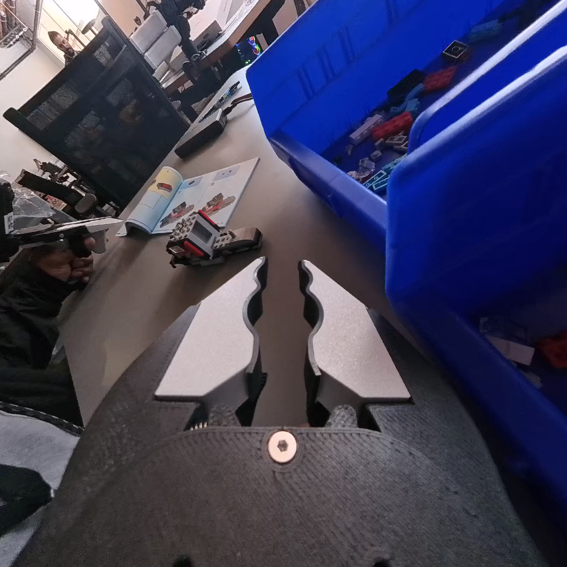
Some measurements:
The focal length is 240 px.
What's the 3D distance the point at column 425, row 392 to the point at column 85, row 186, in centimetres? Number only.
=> 581.8
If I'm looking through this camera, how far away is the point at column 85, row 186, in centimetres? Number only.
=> 428.0
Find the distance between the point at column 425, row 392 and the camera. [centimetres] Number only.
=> 6.6
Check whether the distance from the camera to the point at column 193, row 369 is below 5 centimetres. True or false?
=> false
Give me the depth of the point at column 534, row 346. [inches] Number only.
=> 4.3
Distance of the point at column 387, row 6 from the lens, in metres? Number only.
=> 0.208
